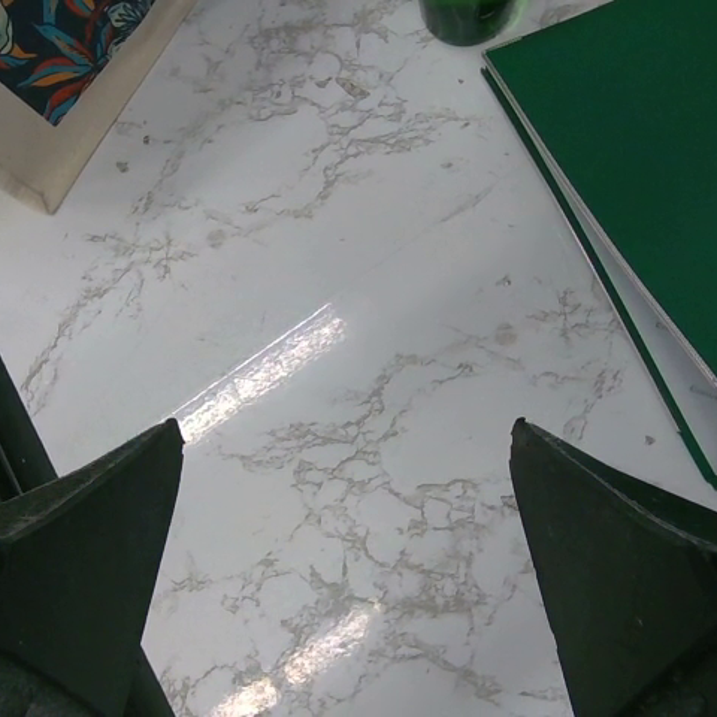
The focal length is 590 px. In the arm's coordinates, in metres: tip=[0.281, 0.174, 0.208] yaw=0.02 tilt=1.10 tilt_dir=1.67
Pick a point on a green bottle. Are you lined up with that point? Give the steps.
Green bottle: pixel (462, 23)
Where the gripper would land if lowered straight down: (395, 470)
Offset right in the image ≈ 0.050 m
Offset up in the image ≈ 0.270 m
Image right, in the arm's axes = (cos(yaw), sin(yaw)) = (cos(0.02), sin(0.02)) = (1.000, 0.020)
Image up, in the arm's axes = (-sin(yaw), cos(yaw)) = (-0.020, 1.000)
Move = offset right · image right + offset up · image up = 0.050 · (1.000, 0.020) + 0.270 · (-0.020, 1.000) = (0.045, 0.271) m
Goal = tip + move = (0.281, 0.174) + (0.045, 0.271) = (0.326, 0.445) m
Length of the move = √(0.045² + 0.271²) = 0.275 m
Lined up (within 0.02 m)? 0.275 ≥ 0.02, so no
